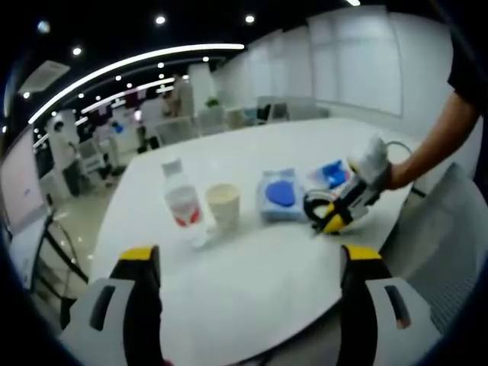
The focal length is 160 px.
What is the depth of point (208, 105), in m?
3.400
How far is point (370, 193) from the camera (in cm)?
23.5
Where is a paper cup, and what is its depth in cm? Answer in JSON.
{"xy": [223, 196], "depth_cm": 30.7}
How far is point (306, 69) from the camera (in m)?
2.435
